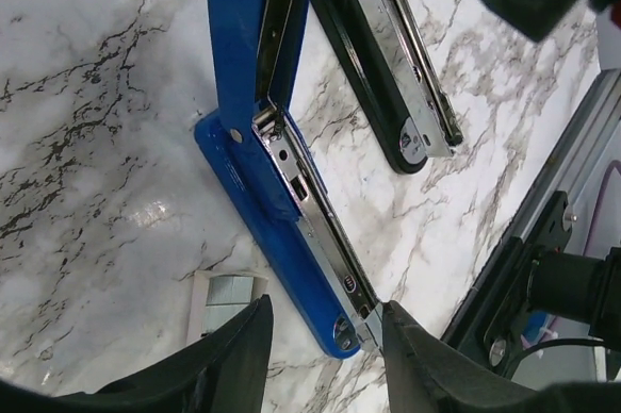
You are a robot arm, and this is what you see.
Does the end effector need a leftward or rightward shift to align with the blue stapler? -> left
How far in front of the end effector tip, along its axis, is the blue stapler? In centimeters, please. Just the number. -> 4.7
